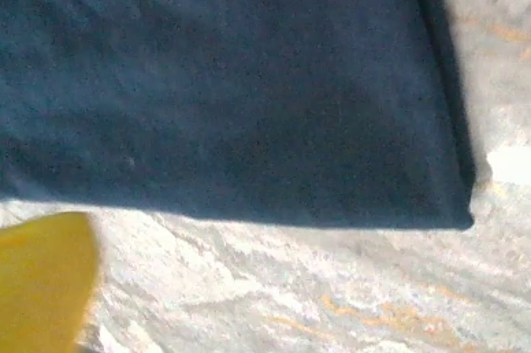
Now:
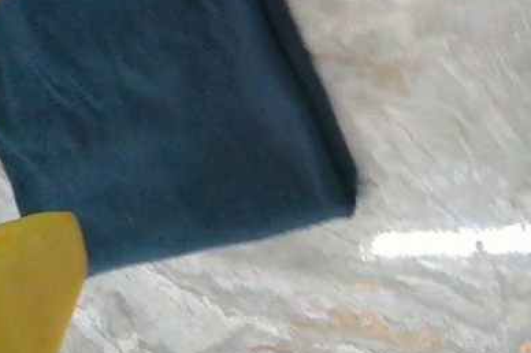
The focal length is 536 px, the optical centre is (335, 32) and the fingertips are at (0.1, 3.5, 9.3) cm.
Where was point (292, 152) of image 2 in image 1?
[402, 136]
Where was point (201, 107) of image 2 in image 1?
[268, 47]
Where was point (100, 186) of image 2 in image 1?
[85, 108]
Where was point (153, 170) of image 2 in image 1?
[176, 109]
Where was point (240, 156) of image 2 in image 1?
[317, 123]
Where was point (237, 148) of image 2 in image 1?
[315, 112]
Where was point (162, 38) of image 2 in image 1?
out of view
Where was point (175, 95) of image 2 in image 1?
[229, 21]
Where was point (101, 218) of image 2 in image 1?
[82, 146]
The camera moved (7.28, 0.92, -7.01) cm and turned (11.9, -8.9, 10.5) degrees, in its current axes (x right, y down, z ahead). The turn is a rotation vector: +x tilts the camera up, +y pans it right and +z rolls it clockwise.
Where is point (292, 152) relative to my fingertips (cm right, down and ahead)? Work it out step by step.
Same point in image 1: (402, 136)
Lens distortion: small
With the camera's turn undone = (402, 136) rotated by (-11.9, 8.9, -10.5) degrees = (527, 240)
Shift in x = 527 - 292 = 235 px
Pixels from centre = 527 - 335 = 192 px
Depth = (focal length * move right - pixels from centre * move ahead) / shift = (536 * 7.28 - 192 * (-7.01)) / 235 = (3902.08 - (-1345.92)) / 235 = 5248 / 235 = 22.3 cm
Right of the camera = (x - centre x) * depth / focal length = (292 - 335) * 22.3 / 536 = -1.8 cm
Down from the camera = (y - centre y) * depth / focal length = (152 - 32) * 22.3 / 536 = 5.0 cm
From the fingertips = (right, down, depth) - fingertips = (-1.8, 5.0, 22.3) - (0.1, 3.5, 9.3) = (-1.9, 1.5, 13.0) cm
Between the fingers? no
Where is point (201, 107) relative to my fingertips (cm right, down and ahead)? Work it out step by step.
Same point in image 1: (268, 47)
Lens distortion: small
With the camera's turn undone = (268, 47) rotated by (-11.9, 8.9, -10.5) degrees = (365, 164)
Shift in x = 365 - 201 = 164 px
Pixels from centre = 365 - 335 = 30 px
Depth = (focal length * move right - pixels from centre * move ahead) / shift = (536 * 7.28 - 30 * (-7.01)) / 164 = (3902.08 - (-210.3)) / 164 = 4112.38 / 164 = 25.1 cm
Right of the camera = (x - centre x) * depth / focal length = (201 - 335) * 25.1 / 536 = -6.3 cm
Down from the camera = (y - centre y) * depth / focal length = (107 - 32) * 25.1 / 536 = 3.5 cm
From the fingertips = (right, down, depth) - fingertips = (-6.3, 3.5, 25.1) - (0.1, 3.5, 9.3) = (-6.4, 0.0, 15.8) cm
Between the fingers? no
